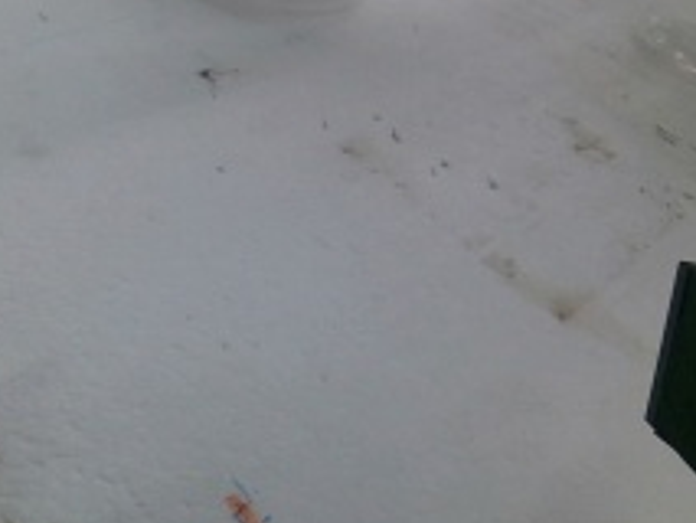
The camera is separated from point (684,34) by 302 millimetres.
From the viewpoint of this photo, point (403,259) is 174 millimetres away.
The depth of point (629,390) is 161 millimetres.
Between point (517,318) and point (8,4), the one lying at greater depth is point (8,4).
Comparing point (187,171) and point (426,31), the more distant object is point (426,31).
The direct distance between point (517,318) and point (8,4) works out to 182 millimetres.
